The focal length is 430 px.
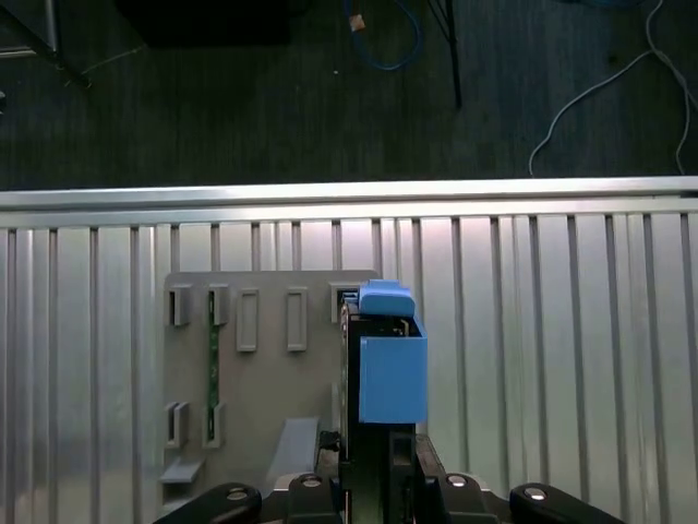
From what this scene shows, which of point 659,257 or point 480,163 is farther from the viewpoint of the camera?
point 480,163

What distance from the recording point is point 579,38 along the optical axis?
1.301m

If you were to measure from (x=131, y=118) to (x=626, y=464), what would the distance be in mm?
1381

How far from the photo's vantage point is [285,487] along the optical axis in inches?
4.23

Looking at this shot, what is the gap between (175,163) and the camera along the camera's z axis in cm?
124.4

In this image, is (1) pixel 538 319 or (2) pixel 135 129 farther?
(2) pixel 135 129

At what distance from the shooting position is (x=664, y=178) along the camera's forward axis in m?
0.437

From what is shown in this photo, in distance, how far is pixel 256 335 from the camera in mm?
404

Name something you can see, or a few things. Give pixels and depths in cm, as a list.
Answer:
- grey plastic tray [274,372]: 40.7 cm

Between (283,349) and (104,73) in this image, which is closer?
(283,349)

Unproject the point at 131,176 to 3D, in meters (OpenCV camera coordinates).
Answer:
(-0.631, -0.263, 1.239)

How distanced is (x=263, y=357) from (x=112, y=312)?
154 millimetres

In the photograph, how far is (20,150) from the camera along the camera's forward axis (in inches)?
48.68

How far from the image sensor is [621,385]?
0.429 meters

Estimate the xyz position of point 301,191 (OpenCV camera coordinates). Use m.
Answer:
(-0.047, -0.074, 0.424)

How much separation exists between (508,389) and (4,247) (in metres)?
0.511

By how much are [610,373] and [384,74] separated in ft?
3.590

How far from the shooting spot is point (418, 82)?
1276 mm
